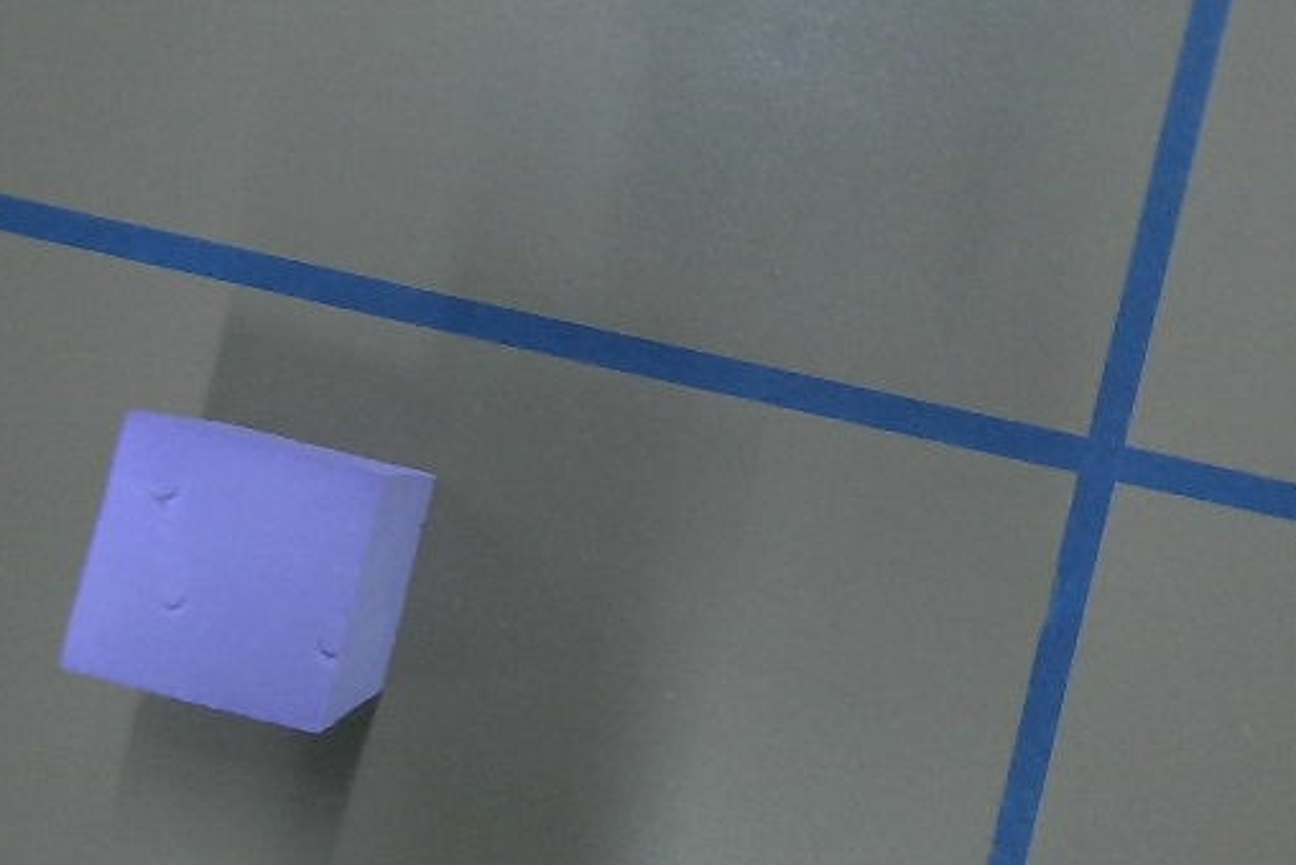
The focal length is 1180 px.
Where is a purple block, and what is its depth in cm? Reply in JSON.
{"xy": [248, 560], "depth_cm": 24.5}
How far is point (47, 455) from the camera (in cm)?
30.6
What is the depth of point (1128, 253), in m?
0.301
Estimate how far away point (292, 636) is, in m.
0.244
